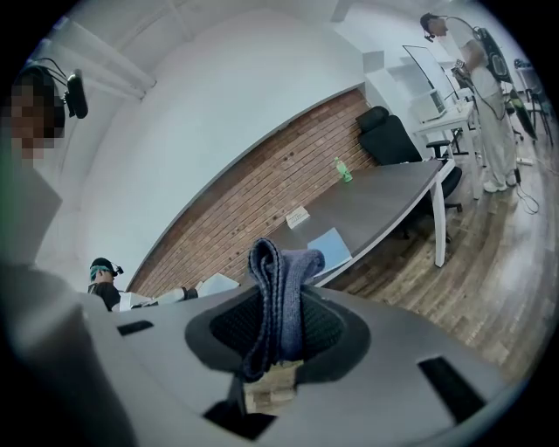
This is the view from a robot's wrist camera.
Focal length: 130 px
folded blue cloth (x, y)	(279, 278)
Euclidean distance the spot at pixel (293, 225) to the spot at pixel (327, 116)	1040 mm
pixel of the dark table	(385, 204)
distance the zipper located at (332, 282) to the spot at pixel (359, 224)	Not in view
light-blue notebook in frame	1
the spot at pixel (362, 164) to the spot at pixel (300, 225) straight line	896 mm
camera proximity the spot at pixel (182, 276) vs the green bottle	The green bottle
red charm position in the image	Not in this picture
